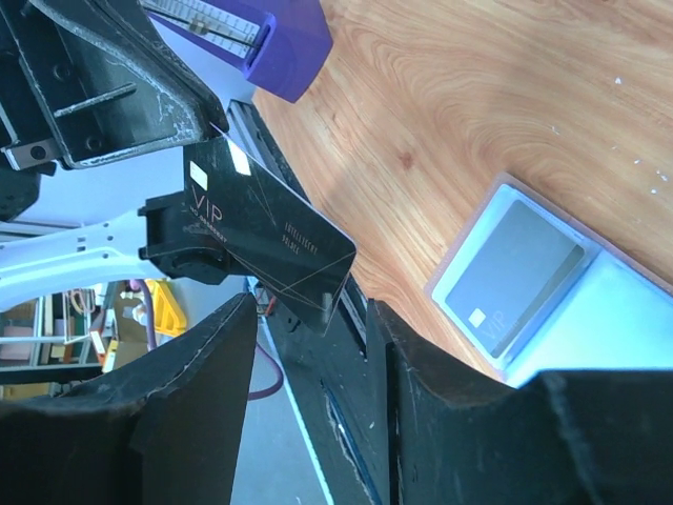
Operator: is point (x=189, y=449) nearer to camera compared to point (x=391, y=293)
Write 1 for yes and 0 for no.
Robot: 1
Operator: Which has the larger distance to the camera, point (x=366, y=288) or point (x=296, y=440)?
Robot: Point (x=296, y=440) is deeper.
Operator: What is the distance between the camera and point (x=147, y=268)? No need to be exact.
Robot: The depth is 44 centimeters.
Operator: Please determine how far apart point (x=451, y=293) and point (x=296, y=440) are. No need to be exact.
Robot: It comes to 26 centimeters.
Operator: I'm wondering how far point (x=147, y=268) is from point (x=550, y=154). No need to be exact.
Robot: Around 37 centimeters, point to point.
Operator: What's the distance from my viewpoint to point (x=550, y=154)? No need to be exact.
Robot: It's about 27 centimeters away.
